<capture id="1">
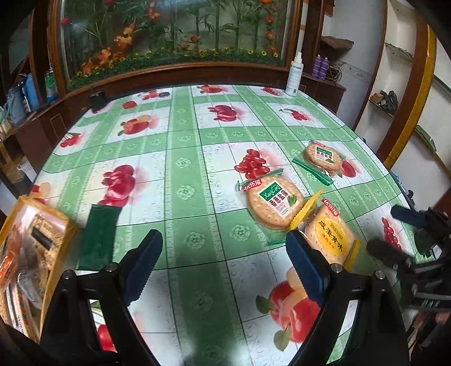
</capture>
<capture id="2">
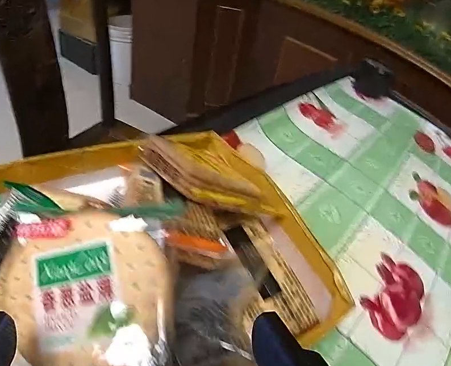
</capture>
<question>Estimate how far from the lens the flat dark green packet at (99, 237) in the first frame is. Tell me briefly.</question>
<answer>About 0.161 metres from the camera.</answer>
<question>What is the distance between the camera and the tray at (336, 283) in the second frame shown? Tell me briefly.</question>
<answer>Close to 0.205 metres.</answer>
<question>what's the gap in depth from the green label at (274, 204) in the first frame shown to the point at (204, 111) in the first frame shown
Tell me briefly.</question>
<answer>0.185 metres behind.</answer>
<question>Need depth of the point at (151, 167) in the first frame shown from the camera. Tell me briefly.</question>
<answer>Its depth is about 0.245 metres.</answer>
